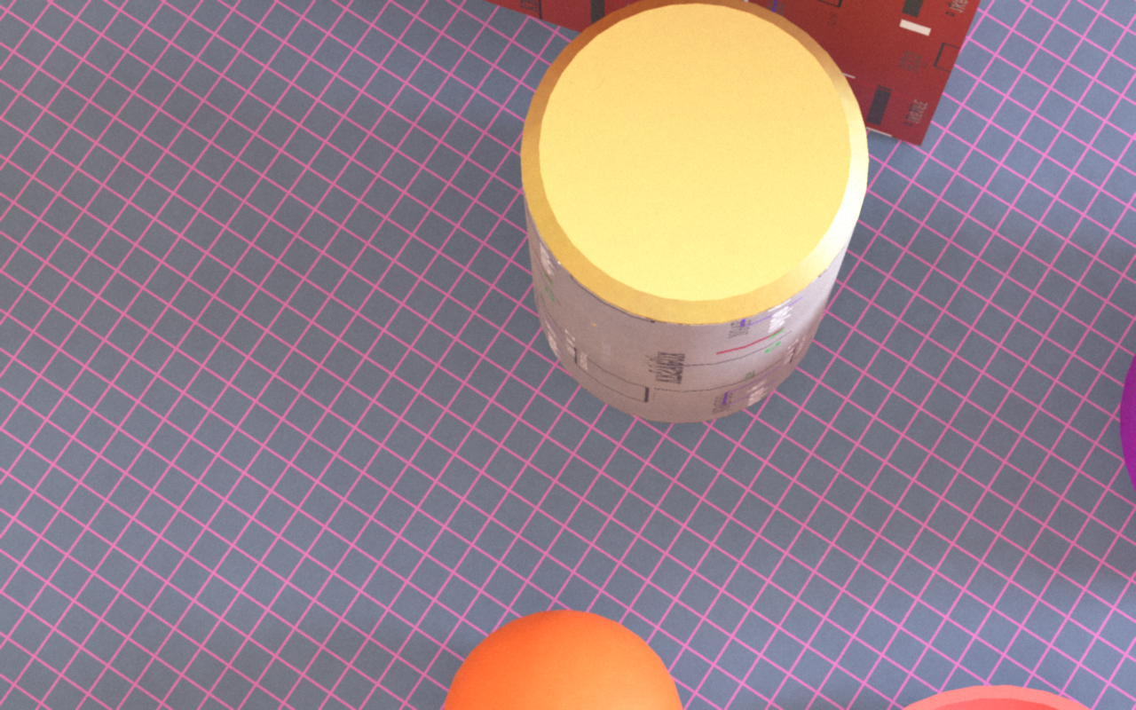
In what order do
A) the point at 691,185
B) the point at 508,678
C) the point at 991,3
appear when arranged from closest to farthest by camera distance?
1. the point at 691,185
2. the point at 508,678
3. the point at 991,3

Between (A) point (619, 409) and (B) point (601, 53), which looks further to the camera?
(A) point (619, 409)

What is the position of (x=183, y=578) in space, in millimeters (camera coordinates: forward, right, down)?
(590, -96, 56)

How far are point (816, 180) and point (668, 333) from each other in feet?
0.148

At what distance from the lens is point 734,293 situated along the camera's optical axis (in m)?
0.491

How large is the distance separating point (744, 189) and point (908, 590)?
13.8cm

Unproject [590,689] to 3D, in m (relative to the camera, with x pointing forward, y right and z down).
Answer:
(0.527, 0.005, 0.075)

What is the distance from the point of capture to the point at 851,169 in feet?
1.632

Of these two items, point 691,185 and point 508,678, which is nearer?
point 691,185

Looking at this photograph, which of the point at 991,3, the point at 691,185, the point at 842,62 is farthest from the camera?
the point at 991,3

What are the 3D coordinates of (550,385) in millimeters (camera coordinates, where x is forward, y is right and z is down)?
(600, -4, 8)

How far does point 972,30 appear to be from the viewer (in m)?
0.621

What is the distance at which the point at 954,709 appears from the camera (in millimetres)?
563

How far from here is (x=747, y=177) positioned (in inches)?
19.57

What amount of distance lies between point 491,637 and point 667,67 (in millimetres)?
140

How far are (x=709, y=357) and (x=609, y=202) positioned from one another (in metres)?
0.048

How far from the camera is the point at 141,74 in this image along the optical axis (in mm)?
621

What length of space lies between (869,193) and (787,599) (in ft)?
0.355

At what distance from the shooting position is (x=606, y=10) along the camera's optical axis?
0.599m

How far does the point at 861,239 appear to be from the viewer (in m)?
0.608

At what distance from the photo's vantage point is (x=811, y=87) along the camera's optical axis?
50.1cm

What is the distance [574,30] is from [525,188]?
13.1 cm

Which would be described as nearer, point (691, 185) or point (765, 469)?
point (691, 185)
